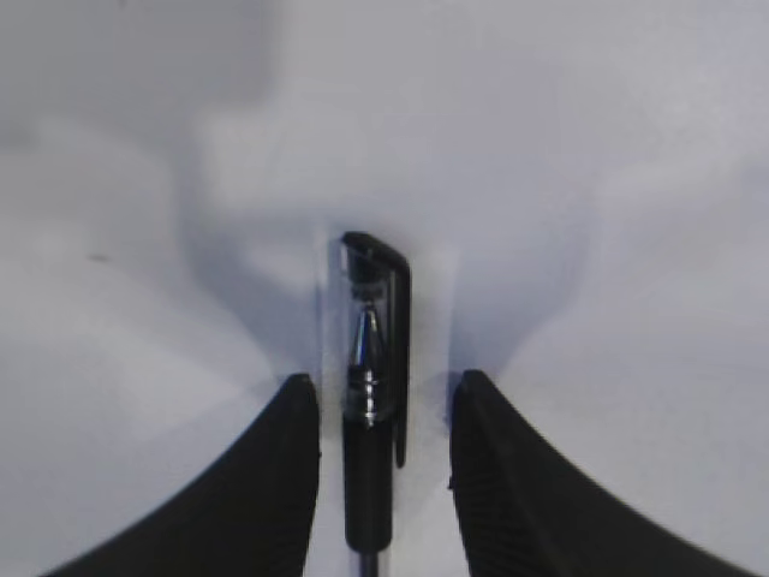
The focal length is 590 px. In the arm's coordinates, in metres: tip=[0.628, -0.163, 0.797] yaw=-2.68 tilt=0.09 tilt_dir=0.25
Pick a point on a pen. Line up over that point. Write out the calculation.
Pen: pixel (377, 271)
Going straight down, the gripper lands at: (381, 388)
Gap right in the image: about -0.001 m
Gap up in the image: about 0.027 m
Image right, in the arm's axes = (cos(yaw), sin(yaw)) = (cos(-2.68), sin(-2.68)) = (-0.895, -0.445)
Image up, in the arm's axes = (-sin(yaw), cos(yaw)) = (0.445, -0.895)
Move = gap right * image right + gap up * image up = -0.001 * (-0.895, -0.445) + 0.027 * (0.445, -0.895) = (0.013, -0.024) m
Goal = tip + move = (0.628, -0.163) + (0.013, -0.024) = (0.641, -0.187) m
Distance to move = sqrt(0.013^2 + (-0.024)^2) = 0.027 m
Lined up before moving (within 0.02 m)? 0.027 >= 0.02, so no
